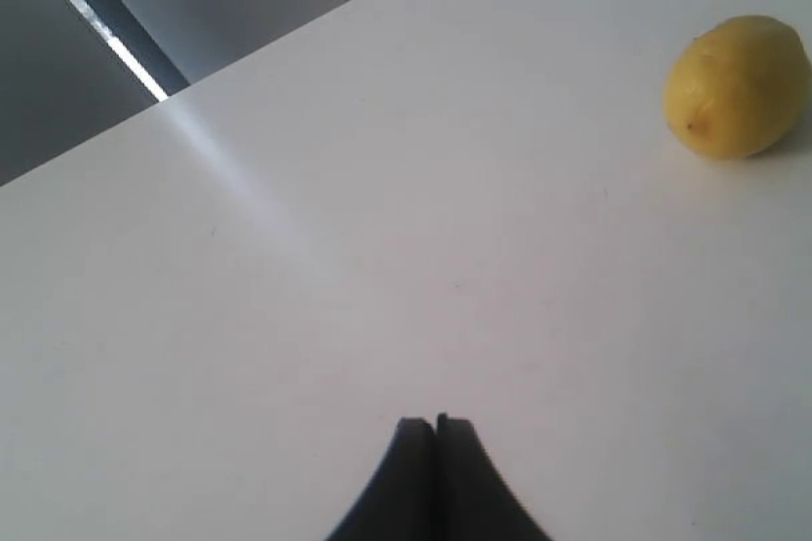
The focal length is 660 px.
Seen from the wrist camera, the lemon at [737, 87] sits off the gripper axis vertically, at 0.055 metres up.
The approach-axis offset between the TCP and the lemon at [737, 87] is 0.178 metres.
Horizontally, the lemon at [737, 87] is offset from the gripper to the right.
